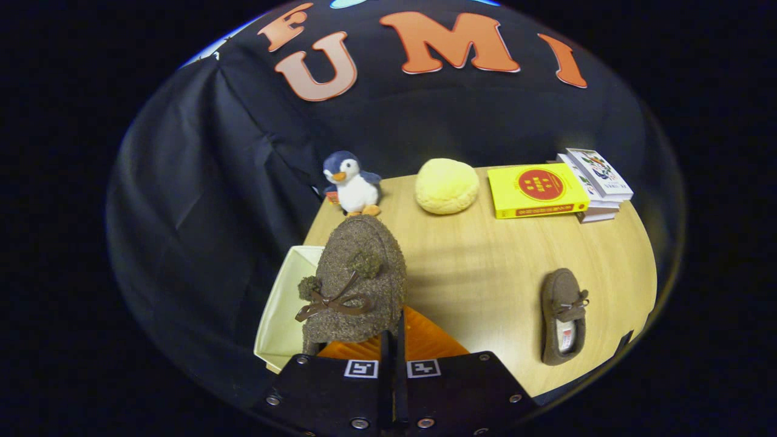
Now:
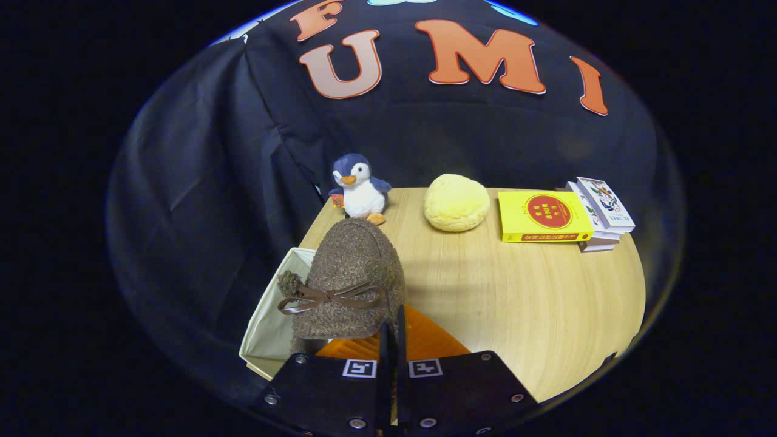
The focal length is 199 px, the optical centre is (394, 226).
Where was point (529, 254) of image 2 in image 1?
[526, 228]
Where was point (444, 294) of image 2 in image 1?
[443, 276]
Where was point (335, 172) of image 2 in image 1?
[325, 171]
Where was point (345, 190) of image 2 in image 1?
[338, 187]
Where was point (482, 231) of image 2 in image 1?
[475, 210]
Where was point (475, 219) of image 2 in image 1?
[465, 199]
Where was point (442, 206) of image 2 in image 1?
[431, 190]
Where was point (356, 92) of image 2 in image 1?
[336, 92]
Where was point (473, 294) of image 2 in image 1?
[472, 274]
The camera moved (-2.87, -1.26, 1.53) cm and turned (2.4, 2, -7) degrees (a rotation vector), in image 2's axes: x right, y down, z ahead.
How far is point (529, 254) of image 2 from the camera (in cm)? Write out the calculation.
Match in image 1: (526, 228)
Lens distortion: too large to triangulate
Depth ≈ 38.9 cm
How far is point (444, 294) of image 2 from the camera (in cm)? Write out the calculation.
Match in image 1: (443, 276)
Lens distortion: too large to triangulate
Depth ≈ 38.6 cm
